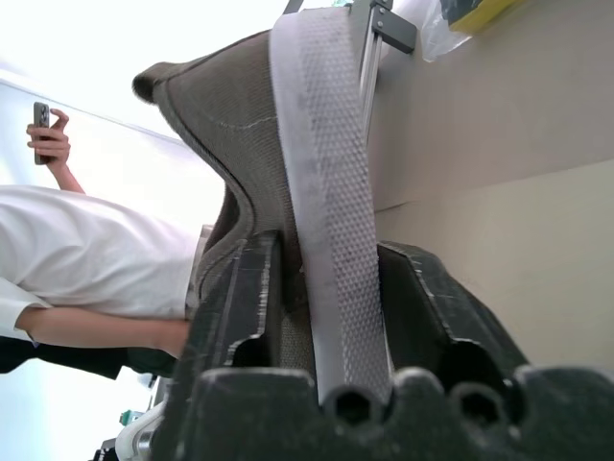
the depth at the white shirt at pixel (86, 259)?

89.0 cm

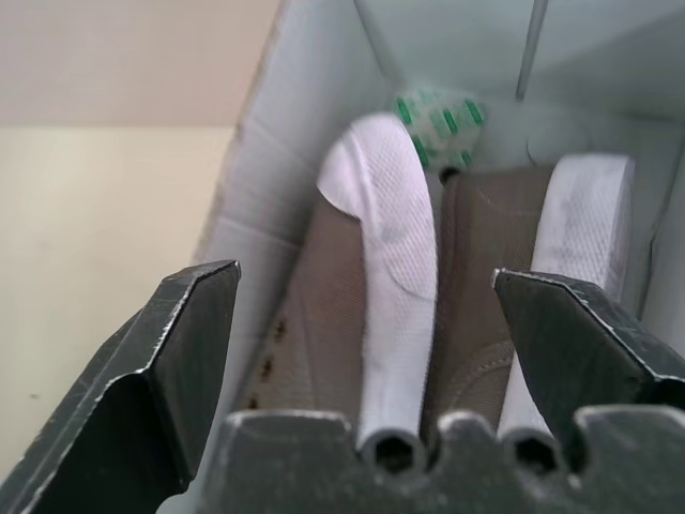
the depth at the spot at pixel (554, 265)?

13.0 cm

